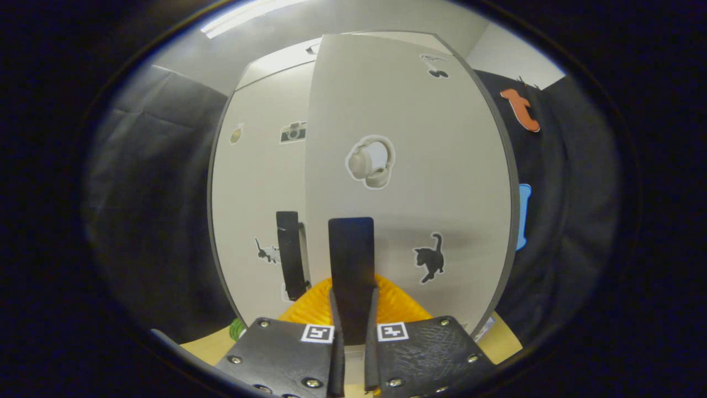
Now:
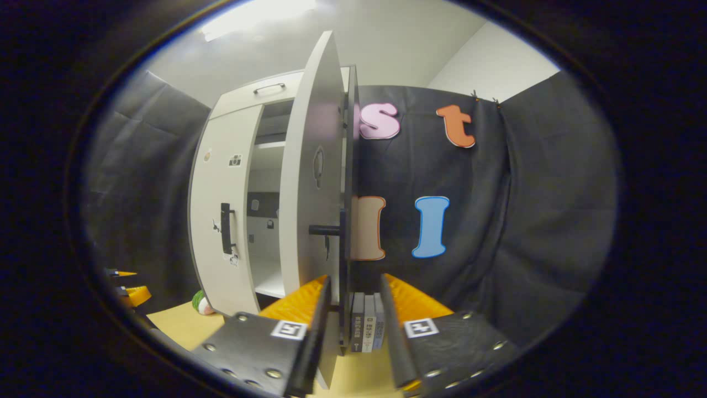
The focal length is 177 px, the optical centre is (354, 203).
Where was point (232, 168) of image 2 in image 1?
[288, 145]
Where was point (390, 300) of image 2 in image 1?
on the gripper
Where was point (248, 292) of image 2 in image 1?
hidden
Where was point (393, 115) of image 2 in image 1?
hidden
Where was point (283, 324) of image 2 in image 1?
on the gripper
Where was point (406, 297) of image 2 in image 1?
on the gripper
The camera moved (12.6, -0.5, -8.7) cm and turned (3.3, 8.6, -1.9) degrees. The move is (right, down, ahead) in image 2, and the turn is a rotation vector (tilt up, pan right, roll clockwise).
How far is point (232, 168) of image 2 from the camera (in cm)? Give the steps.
Match in image 1: (288, 145)
Lens distortion: too large to triangulate
Estimated depth ≈ 28.3 cm
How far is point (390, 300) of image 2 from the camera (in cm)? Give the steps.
Match in image 1: it moves with the camera, so can't triangulate
Estimated depth ≈ 10.0 cm
